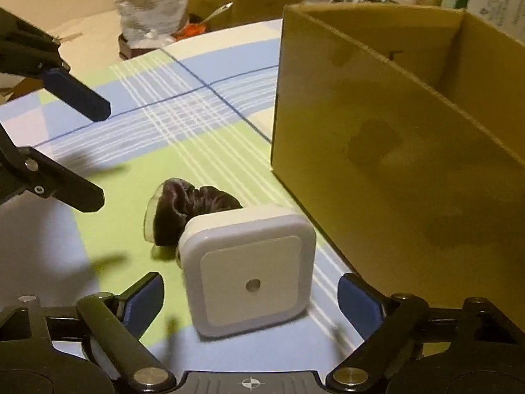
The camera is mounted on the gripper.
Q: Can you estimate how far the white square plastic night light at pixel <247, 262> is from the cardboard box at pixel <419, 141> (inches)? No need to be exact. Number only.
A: 3
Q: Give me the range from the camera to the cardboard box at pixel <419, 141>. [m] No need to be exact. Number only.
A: 0.12
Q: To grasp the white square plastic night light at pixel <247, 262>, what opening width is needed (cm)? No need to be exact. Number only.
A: 6
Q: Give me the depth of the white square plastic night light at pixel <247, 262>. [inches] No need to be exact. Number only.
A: 6
